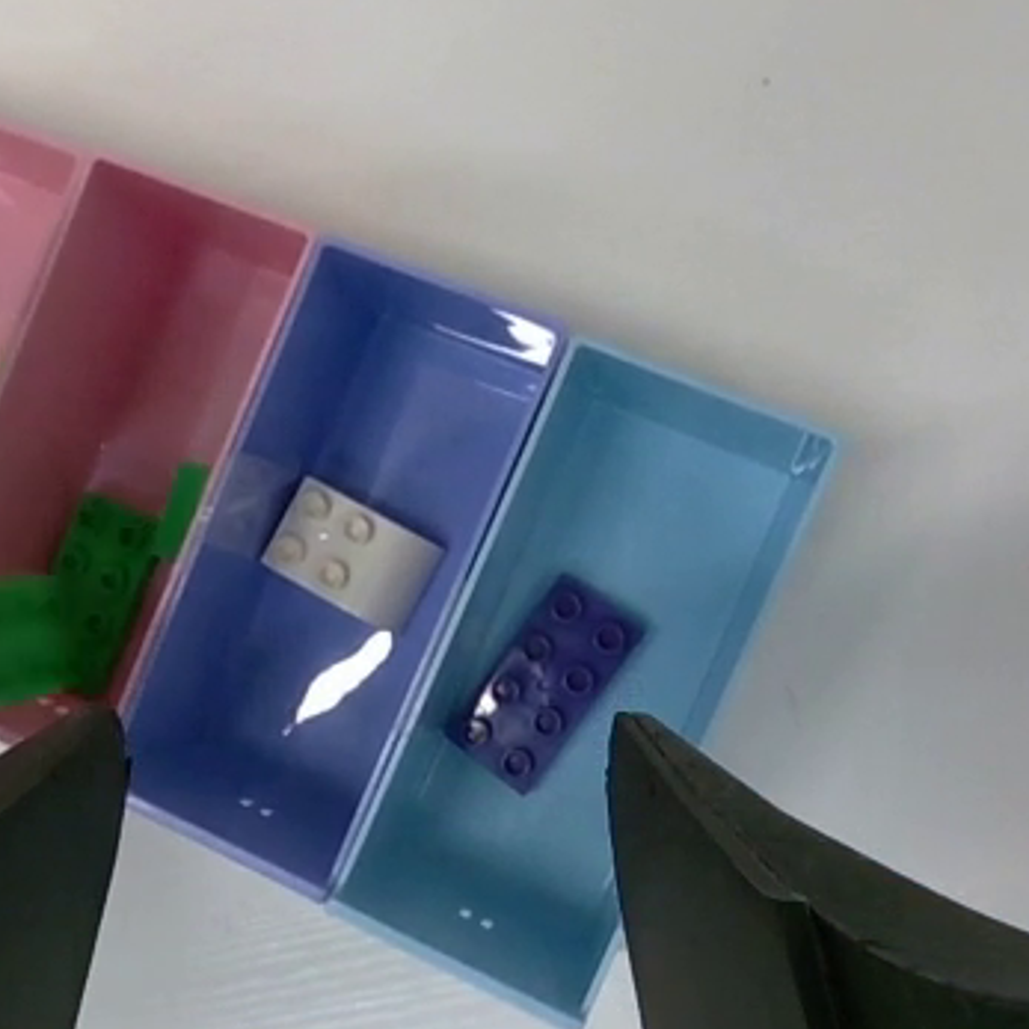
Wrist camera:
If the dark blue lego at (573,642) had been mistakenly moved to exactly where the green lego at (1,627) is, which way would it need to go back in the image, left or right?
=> Right
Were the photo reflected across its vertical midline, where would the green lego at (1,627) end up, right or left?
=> Right
